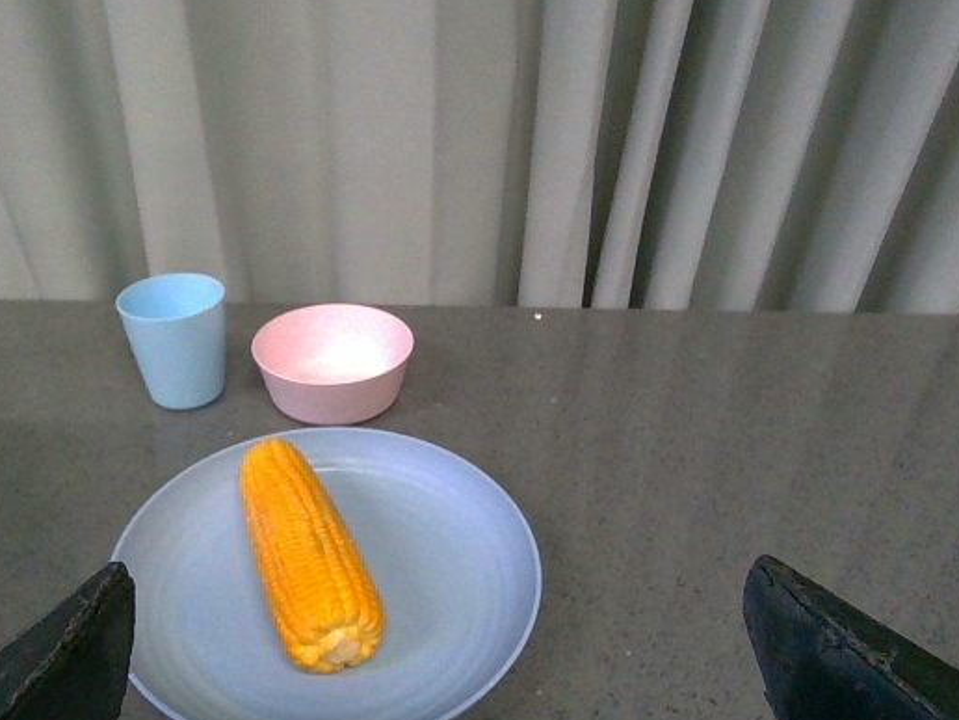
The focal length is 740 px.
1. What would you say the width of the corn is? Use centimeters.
4.8 cm
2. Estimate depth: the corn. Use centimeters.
34.3 cm
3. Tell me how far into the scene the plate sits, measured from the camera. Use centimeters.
42.9 cm
